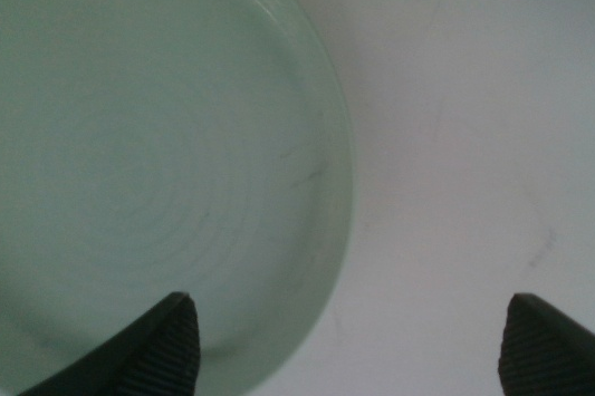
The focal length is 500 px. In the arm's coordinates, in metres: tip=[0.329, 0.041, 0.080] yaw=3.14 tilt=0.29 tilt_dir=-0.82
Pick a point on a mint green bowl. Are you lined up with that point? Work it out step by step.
Mint green bowl: pixel (161, 171)
Going straight down, the gripper lands at: (379, 251)
Error right in the picture ≈ -0.083 m
Error up in the picture ≈ 0.029 m
Picture right, in the arm's axes = (cos(yaw), sin(yaw)) = (cos(3.14), sin(3.14)) = (-1.000, 0.002)
Picture up, in the arm's axes = (-sin(yaw), cos(yaw)) = (-0.002, -1.000)
Move = error right × picture right + error up × picture up = -0.083 × (-1.000, 0.002) + 0.029 × (-0.002, -1.000) = (0.083, -0.029) m
Goal = tip + move = (0.329, 0.041) + (0.083, -0.029) = (0.412, 0.012) m
Distance to move = √(0.083² + (-0.029)²) = 0.088 m
Lined up (within 0.02 m)? 0.088 ≥ 0.02, so no
